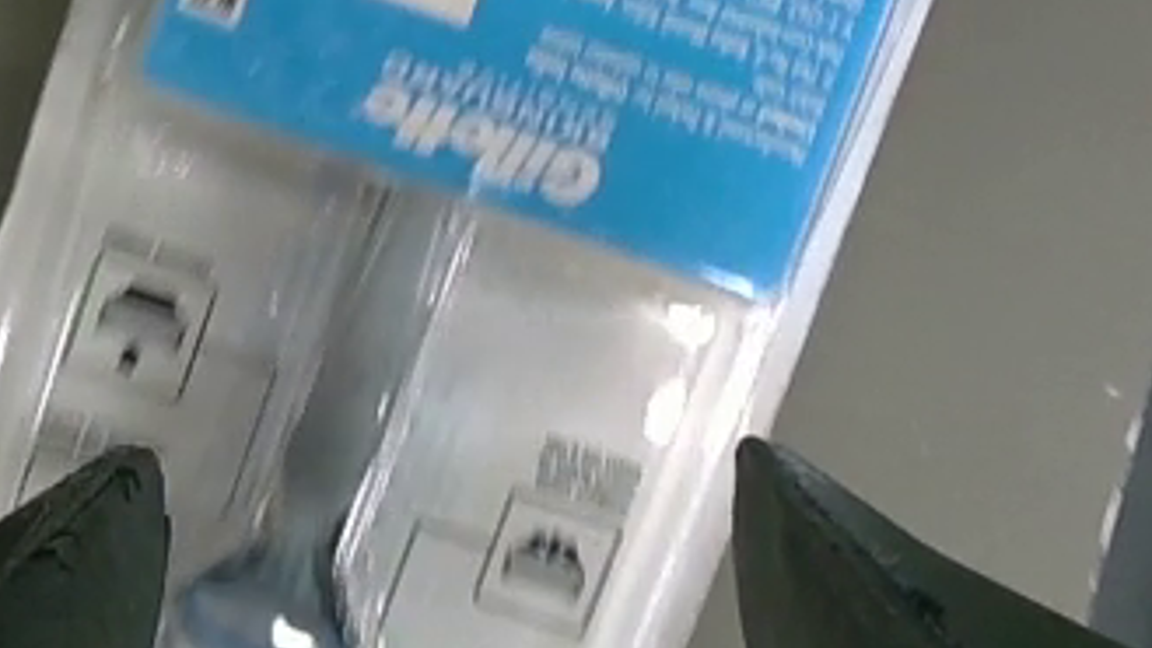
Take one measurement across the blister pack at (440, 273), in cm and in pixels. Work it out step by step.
Actual size ≈ 10.5 cm
Opposite edges: (36, 115), (776, 405)
Size in the image = √((776 − 36)² + (405 − 115)²) = 795 px
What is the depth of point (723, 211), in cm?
16.0
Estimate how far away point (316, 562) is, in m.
0.19
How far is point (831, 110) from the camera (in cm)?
15.9
